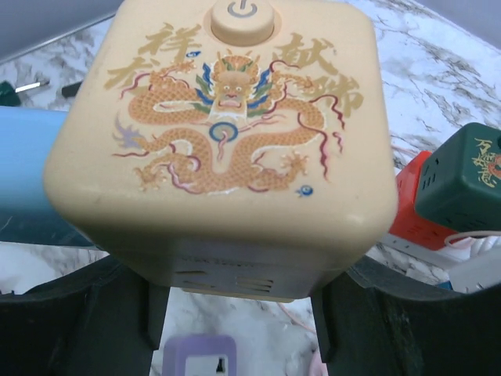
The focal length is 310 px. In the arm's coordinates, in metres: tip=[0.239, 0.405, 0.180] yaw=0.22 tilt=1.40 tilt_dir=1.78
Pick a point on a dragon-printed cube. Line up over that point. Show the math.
Dragon-printed cube: at (228, 133)
Going straight down, the gripper lands at: (240, 230)
Error right in the image ≈ -0.003 m
Error up in the image ≈ -0.027 m, after correcting for the viewing angle (in raw pixels, the point is above the landing spot)
Image right, in the arm's axes = (cos(yaw), sin(yaw)) = (cos(0.22), sin(0.22)) = (0.976, 0.218)
Image up, in the arm's axes = (-sin(yaw), cos(yaw)) = (-0.218, 0.976)
Move = error right · image right + error up · image up = -0.003 · (0.976, 0.218) + (-0.027) · (-0.218, 0.976) = (0.003, -0.027) m
Target = tip + move = (0.239, 0.405) + (0.003, -0.027) = (0.242, 0.378) m
Length of the move = √(0.003² + (-0.027)²) = 0.027 m
Lined up before moving (within 0.02 m)? 0.027 ≥ 0.02, so no
